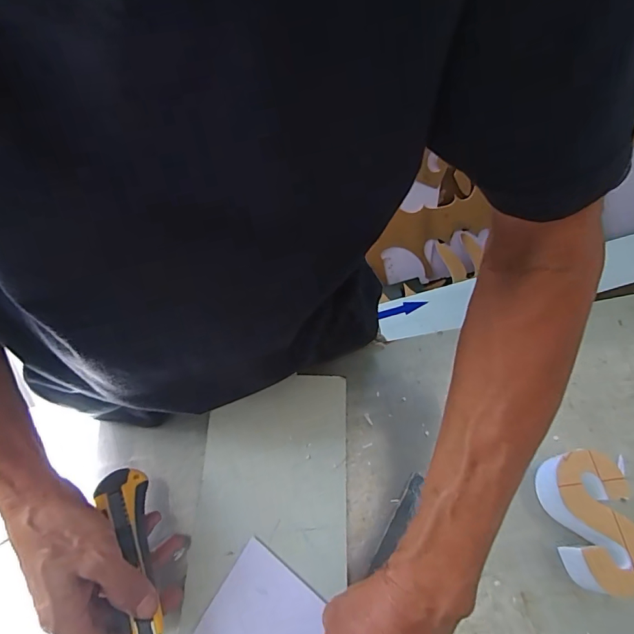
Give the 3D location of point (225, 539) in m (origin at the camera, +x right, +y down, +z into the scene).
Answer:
(-0.082, 0.200, 0.399)

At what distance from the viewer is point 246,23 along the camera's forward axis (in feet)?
0.522

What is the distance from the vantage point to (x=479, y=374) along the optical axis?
0.276 metres

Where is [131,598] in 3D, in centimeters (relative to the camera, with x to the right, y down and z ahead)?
(-13.4, 20.4, 32.4)

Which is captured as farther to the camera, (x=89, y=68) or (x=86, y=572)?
(x=86, y=572)

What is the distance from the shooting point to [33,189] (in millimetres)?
200

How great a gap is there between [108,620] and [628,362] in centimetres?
54.1

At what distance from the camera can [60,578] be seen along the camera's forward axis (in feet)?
0.981

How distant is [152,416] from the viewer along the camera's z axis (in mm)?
429

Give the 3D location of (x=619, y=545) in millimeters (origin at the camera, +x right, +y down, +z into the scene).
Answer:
(252, 191, 362)

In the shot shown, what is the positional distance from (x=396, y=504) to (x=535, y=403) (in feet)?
0.667

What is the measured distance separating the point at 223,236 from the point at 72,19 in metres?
0.124

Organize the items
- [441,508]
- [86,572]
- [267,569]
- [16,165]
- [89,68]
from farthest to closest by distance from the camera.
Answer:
1. [267,569]
2. [86,572]
3. [441,508]
4. [16,165]
5. [89,68]

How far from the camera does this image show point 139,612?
329 millimetres

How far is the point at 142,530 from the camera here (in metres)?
0.371

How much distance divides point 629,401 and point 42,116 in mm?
552

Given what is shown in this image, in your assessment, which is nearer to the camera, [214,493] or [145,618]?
[145,618]

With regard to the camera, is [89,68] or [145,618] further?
[145,618]

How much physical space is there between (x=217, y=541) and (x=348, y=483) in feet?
0.420

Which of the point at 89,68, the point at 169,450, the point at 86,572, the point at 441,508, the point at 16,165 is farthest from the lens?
the point at 169,450

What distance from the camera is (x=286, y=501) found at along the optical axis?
0.414 m

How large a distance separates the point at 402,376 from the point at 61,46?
0.399 m

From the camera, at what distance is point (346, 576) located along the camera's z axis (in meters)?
0.385
